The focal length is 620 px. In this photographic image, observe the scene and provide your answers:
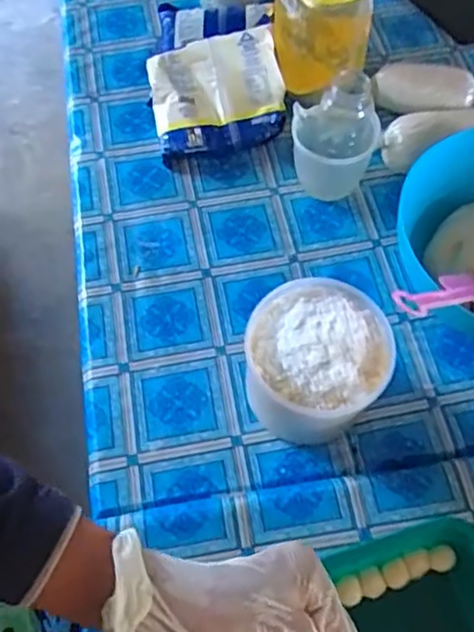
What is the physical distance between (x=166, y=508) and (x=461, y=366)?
0.322 m

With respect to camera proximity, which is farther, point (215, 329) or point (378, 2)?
point (378, 2)

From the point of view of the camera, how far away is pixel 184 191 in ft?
2.406

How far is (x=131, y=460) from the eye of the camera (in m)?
0.586

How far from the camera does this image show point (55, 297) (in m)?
1.501

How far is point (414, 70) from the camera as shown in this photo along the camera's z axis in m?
0.735

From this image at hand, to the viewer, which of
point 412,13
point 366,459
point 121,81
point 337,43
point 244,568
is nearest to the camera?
point 244,568

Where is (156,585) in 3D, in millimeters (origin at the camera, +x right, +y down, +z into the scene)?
(-43, 143, 333)

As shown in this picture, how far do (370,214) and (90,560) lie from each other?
0.506 m

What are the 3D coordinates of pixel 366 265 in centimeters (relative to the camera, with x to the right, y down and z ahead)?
(14.4, -5.6, 68.8)

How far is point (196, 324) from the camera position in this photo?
2.133 ft

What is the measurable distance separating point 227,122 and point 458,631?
566 millimetres

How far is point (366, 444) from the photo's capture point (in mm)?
601

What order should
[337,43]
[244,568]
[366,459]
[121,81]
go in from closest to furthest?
[244,568] → [366,459] → [337,43] → [121,81]

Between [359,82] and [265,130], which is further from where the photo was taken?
[265,130]

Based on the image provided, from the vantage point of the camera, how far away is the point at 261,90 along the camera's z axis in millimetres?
711

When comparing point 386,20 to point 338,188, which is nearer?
point 338,188

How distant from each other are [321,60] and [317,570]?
0.585 m

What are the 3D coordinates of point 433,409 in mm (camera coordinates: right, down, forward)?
(191, 91, 609)

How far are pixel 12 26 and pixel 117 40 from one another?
3.843 feet

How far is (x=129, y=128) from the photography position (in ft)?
2.530

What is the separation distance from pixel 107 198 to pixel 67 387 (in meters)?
0.674

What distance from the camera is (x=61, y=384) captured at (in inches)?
51.05
